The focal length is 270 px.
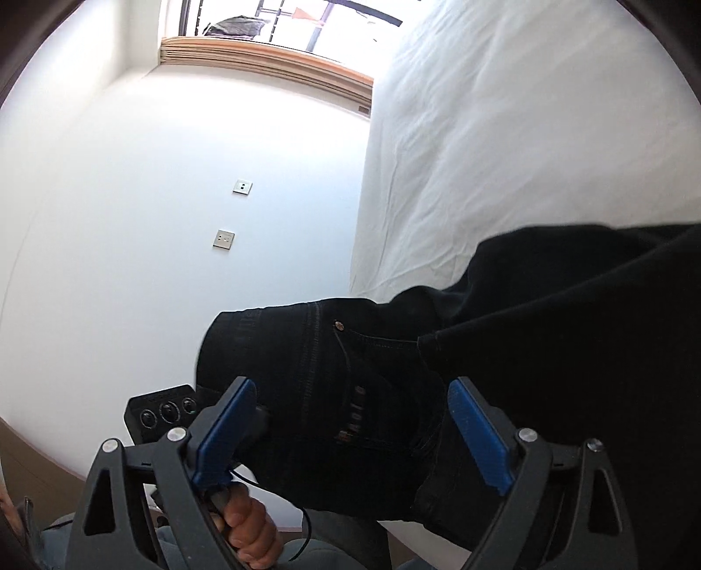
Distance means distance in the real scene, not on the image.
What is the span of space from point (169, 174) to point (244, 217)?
0.522 meters

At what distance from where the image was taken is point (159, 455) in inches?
2.19

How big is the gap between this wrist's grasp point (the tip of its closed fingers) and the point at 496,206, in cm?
16.5

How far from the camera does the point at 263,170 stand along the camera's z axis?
1240mm

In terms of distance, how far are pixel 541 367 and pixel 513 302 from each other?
4.3 centimetres

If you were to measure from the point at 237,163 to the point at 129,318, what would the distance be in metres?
0.930

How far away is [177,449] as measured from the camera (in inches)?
2.39

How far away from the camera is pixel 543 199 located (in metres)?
0.134

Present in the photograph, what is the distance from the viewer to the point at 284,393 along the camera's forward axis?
0.165 m

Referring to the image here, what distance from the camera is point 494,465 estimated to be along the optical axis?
0.064 m

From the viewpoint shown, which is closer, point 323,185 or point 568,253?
point 568,253

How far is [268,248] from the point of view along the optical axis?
1156 mm

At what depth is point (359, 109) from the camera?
1772 mm

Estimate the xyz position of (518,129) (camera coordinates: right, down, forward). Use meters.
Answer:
(0.139, -0.143, 0.154)

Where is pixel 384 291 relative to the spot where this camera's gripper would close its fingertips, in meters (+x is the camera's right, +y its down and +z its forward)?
(0.041, -0.050, 0.199)

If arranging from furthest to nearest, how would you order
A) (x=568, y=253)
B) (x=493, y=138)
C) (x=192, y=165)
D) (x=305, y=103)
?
(x=305, y=103), (x=192, y=165), (x=493, y=138), (x=568, y=253)

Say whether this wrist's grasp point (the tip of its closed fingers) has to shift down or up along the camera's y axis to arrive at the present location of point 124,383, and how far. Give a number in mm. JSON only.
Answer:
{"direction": "down", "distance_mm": 296}

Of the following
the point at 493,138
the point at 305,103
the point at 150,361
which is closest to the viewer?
the point at 493,138

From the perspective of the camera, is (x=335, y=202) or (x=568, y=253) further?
(x=335, y=202)

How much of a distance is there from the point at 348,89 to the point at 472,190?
222.8 centimetres

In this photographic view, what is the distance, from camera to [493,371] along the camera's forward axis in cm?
12.9

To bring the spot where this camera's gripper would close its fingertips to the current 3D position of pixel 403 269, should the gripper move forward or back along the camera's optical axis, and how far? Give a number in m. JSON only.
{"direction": "forward", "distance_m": 0.169}

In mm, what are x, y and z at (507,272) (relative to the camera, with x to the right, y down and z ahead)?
(95, -18, 142)

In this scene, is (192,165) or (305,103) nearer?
(192,165)

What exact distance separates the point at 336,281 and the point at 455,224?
1.045m

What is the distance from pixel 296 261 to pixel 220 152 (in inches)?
30.73

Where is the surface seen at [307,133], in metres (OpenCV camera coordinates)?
(-0.267, -1.072, 1.441)
